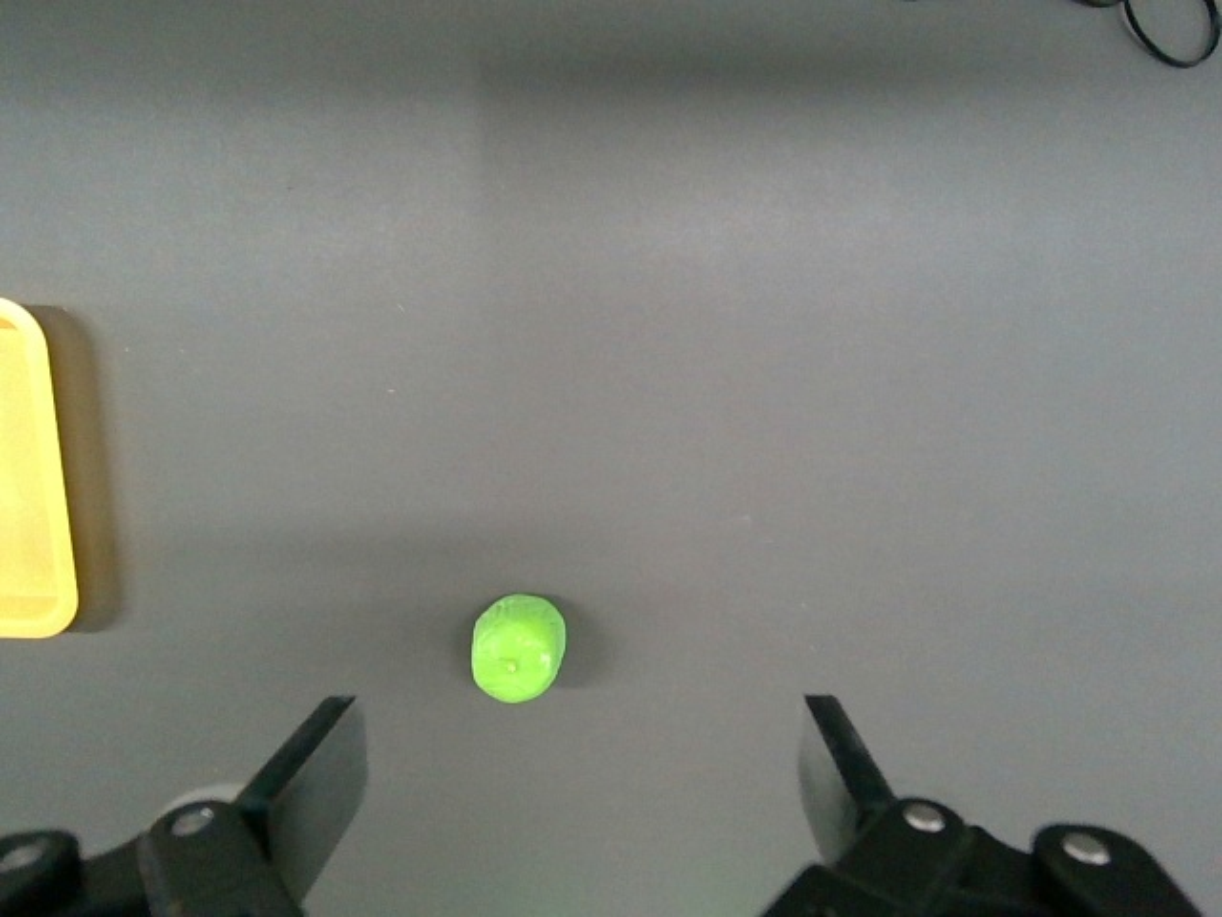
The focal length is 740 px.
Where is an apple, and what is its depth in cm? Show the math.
Location: (518, 648)
Opposite edges: (518, 595), (518, 703)
Size in pixels = 703 - 595 = 108 px
Physical size ≈ 8.2 cm
Distance from the camera = focal length · physical size / size in pixels = 740 · 8.2 / 108 = 56.2 cm
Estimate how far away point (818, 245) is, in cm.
54.3
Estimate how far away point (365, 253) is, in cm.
54.9
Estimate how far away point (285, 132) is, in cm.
53.4
